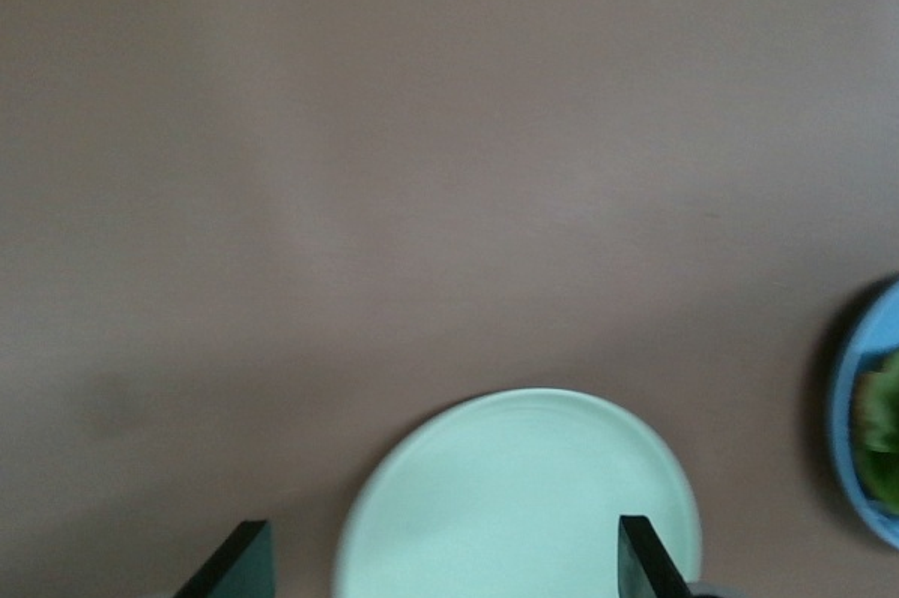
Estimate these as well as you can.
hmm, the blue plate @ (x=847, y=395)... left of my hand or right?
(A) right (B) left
A
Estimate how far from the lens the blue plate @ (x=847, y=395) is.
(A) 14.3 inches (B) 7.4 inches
A
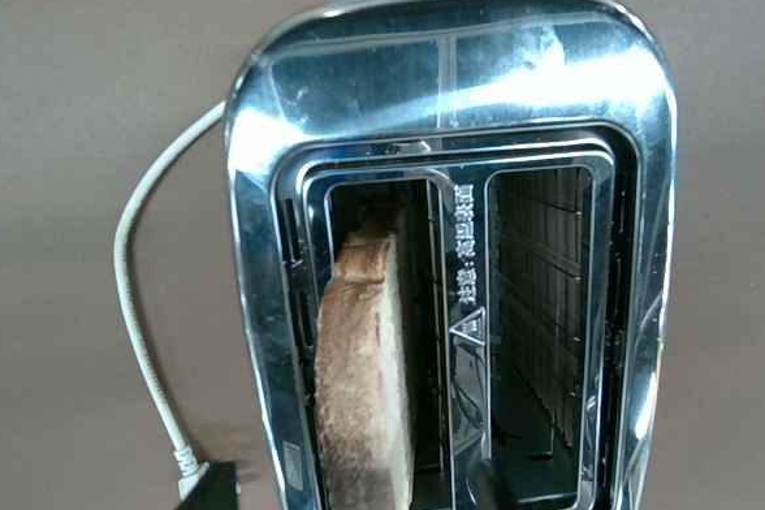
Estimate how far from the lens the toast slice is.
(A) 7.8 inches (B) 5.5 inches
B
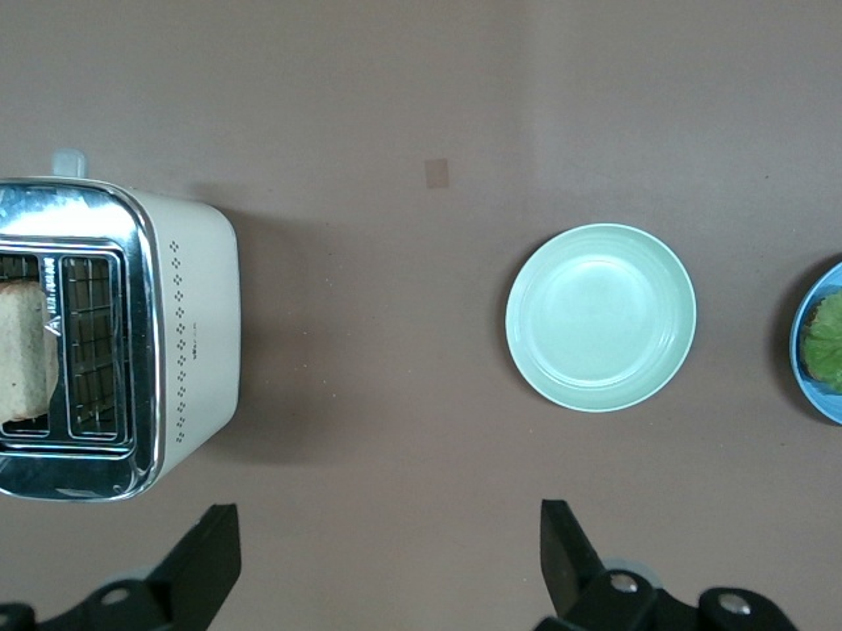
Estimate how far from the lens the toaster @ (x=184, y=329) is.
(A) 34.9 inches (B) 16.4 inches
B
